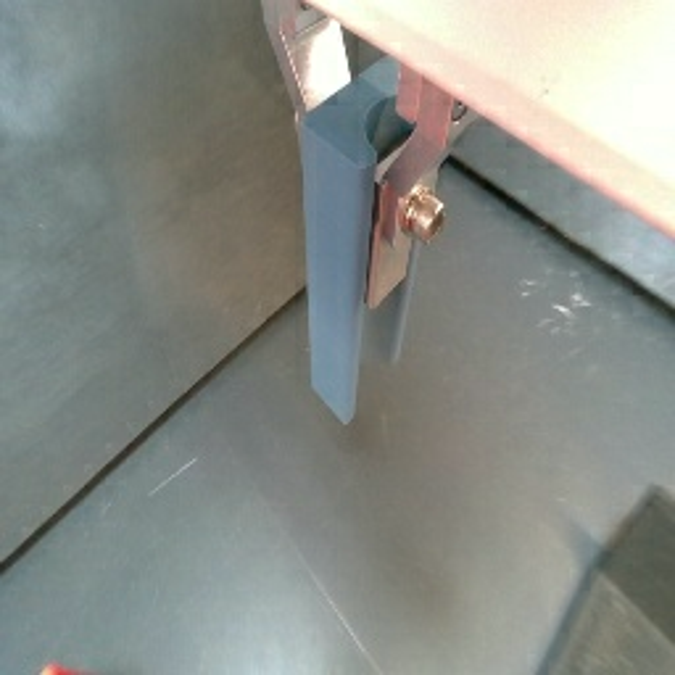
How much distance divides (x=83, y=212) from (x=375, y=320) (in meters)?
0.16

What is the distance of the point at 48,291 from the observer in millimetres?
215

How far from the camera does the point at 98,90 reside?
0.725ft

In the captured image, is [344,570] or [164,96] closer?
[344,570]

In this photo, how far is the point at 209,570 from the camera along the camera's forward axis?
0.21 metres

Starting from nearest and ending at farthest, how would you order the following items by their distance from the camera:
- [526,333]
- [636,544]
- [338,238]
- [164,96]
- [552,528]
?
[338,238], [636,544], [552,528], [164,96], [526,333]

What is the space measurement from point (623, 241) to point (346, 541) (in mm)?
240

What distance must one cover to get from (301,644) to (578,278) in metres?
0.26

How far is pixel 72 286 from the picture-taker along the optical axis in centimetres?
22.0

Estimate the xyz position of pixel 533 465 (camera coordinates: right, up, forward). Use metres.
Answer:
(0.115, -0.053, 0.231)

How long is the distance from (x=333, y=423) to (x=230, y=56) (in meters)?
0.18

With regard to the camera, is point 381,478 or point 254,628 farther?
point 381,478

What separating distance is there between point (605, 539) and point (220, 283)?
240 mm

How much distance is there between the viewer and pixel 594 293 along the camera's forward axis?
284mm

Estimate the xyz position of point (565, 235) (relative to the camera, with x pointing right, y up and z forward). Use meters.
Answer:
(0.173, 0.058, 0.301)

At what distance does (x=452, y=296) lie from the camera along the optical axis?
28.8 centimetres

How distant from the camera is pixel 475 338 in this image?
27.1 cm

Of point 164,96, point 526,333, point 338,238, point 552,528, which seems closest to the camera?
point 338,238

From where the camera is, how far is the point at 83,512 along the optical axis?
0.750ft

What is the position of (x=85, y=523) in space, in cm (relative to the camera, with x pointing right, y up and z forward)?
(-13.5, -7.6, 22.6)

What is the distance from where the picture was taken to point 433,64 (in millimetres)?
74

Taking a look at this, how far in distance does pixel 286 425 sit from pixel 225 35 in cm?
18.3

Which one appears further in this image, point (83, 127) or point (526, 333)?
point (526, 333)
